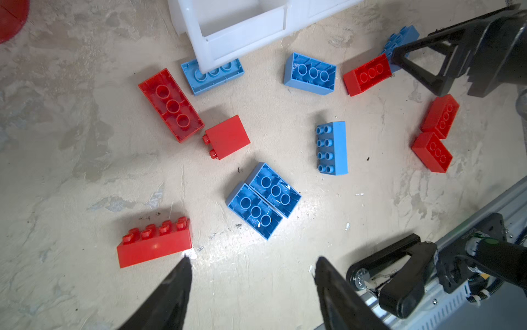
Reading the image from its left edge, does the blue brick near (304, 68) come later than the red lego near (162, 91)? yes
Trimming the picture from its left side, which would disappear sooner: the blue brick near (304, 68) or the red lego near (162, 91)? the red lego
